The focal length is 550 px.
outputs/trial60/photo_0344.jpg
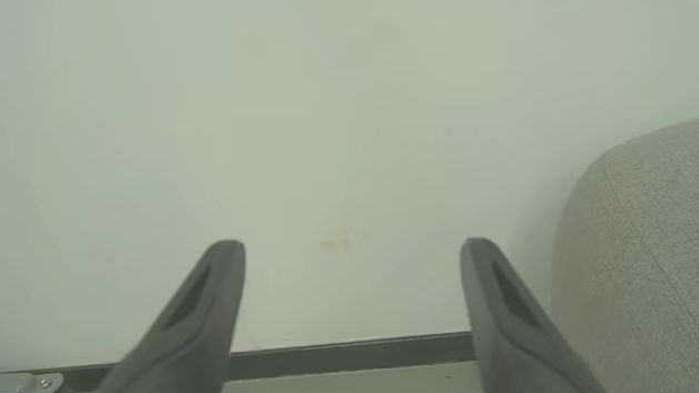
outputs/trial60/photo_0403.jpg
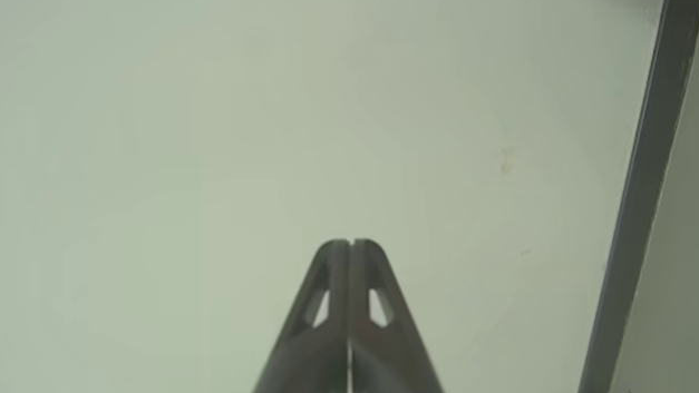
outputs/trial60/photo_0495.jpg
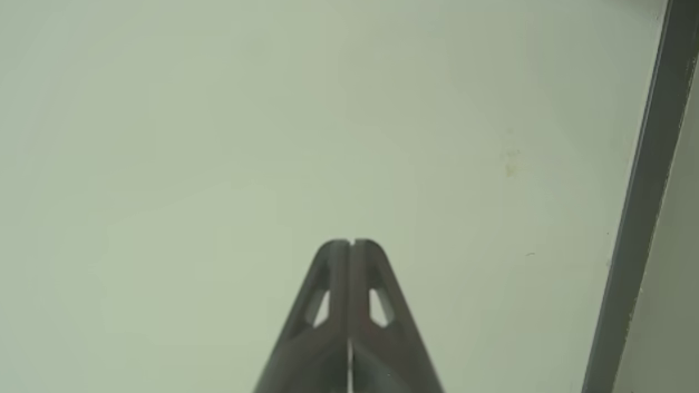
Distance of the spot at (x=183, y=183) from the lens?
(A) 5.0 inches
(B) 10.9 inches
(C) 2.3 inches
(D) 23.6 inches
D
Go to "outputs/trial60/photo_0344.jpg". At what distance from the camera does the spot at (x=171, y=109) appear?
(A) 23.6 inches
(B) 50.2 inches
A
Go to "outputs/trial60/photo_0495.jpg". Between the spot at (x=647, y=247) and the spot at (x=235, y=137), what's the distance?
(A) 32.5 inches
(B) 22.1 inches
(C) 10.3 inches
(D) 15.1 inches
B
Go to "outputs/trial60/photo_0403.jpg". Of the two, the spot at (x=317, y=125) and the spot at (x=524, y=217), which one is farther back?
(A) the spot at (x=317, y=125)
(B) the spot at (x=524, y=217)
B
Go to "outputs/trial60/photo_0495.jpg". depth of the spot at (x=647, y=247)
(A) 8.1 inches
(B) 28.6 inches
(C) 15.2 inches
B
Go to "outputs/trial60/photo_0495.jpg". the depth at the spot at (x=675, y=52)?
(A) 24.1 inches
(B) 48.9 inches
A
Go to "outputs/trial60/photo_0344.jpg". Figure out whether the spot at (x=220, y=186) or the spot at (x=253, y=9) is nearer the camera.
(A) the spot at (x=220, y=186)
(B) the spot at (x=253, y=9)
B
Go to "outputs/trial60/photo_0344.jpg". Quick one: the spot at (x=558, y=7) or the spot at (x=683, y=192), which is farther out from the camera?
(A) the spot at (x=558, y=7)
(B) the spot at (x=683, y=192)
A
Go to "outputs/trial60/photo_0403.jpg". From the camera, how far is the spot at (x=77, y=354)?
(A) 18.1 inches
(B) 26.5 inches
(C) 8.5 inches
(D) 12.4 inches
B
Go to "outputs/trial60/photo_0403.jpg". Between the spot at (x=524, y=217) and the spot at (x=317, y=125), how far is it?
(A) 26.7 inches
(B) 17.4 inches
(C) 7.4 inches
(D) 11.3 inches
D
